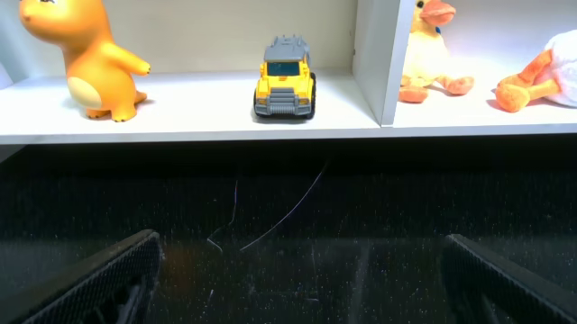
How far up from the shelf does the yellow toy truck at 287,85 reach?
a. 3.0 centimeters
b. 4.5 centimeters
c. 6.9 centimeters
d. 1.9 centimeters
c. 6.9 centimeters
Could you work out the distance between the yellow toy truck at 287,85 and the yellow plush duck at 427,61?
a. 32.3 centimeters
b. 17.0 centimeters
b. 17.0 centimeters
